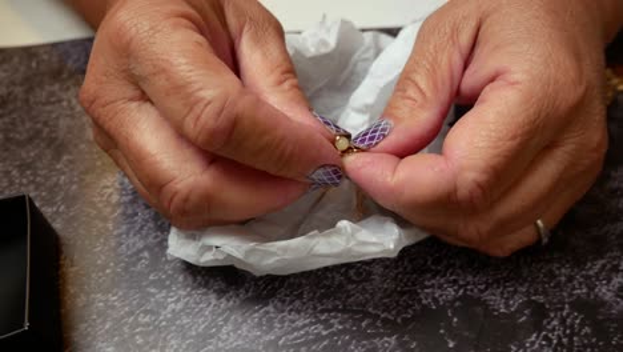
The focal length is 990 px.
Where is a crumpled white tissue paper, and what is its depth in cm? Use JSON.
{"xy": [336, 212], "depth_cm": 50.9}
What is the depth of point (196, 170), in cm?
47.4
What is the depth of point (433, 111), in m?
0.481
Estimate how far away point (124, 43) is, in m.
0.490
